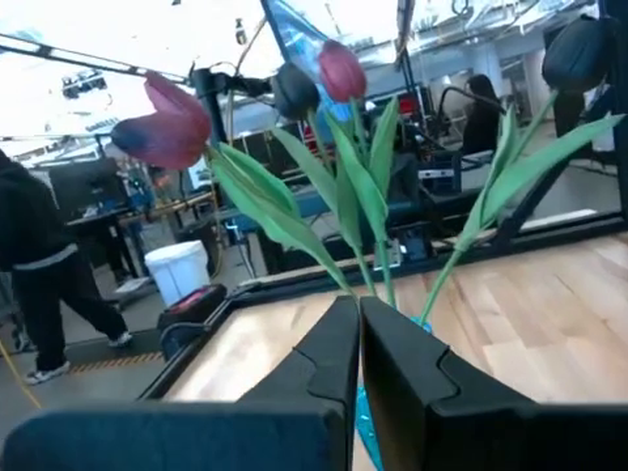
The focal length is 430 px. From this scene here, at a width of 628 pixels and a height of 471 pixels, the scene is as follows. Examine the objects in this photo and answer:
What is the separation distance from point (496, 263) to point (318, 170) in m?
0.496

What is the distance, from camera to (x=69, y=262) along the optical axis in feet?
9.747

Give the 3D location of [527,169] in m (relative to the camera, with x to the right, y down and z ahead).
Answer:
(0.124, -0.038, 0.243)

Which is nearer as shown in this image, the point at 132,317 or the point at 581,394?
the point at 581,394

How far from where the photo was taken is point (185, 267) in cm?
316.5

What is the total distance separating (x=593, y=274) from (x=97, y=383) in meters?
2.896

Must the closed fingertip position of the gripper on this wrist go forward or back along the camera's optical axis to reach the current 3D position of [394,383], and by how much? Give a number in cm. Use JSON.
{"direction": "back", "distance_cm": 3.6}

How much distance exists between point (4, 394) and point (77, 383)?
59.6cm

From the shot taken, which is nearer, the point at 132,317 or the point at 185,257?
the point at 185,257

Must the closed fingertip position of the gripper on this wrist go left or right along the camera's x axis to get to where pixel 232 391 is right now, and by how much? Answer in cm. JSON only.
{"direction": "left", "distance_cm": 11.2}

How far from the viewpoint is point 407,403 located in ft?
0.216

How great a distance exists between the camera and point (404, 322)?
8.7cm

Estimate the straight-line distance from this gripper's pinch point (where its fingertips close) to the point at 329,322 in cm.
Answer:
2.4

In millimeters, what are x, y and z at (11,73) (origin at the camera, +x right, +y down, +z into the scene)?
(-3269, -1744, 4586)

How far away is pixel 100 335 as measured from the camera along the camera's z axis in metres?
3.580

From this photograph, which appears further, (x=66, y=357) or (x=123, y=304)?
(x=123, y=304)

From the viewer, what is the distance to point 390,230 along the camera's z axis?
76.5 cm

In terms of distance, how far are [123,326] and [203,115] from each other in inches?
135.01

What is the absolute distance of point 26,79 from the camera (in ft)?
15.261

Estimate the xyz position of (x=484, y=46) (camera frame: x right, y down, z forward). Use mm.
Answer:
(1694, -1876, 4167)

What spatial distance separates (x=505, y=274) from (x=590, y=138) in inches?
18.02

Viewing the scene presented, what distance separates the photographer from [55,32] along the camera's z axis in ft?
11.586

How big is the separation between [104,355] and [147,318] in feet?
1.965

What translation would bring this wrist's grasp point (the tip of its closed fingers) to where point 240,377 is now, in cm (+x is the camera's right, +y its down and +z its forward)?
(-10.7, 16.4, 43.8)

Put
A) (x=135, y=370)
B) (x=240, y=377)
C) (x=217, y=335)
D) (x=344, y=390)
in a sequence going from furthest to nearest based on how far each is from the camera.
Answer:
1. (x=135, y=370)
2. (x=217, y=335)
3. (x=240, y=377)
4. (x=344, y=390)

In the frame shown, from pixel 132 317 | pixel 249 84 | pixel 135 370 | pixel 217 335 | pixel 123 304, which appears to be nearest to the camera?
pixel 217 335

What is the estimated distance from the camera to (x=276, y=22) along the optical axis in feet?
3.456
